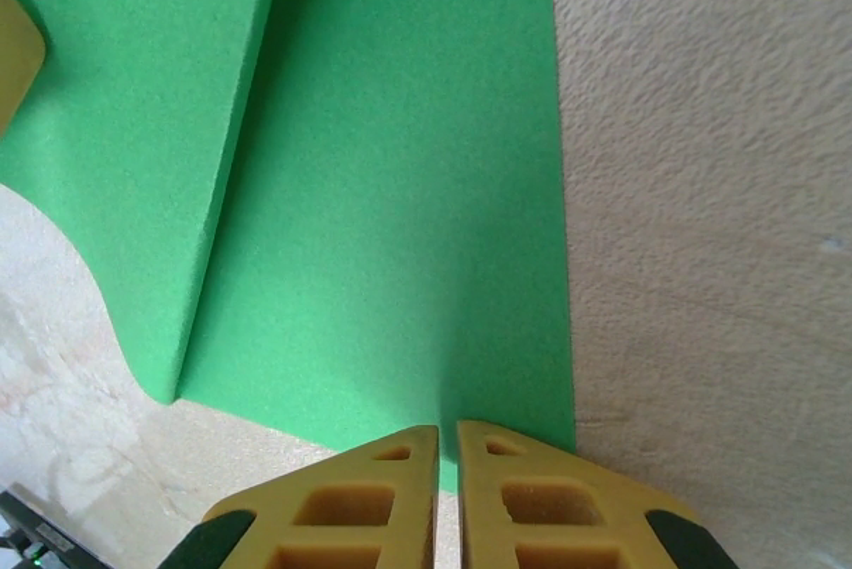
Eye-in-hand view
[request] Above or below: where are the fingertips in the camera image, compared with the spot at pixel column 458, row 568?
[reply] above
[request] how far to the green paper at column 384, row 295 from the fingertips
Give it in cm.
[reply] 3.0
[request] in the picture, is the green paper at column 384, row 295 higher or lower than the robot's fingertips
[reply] higher
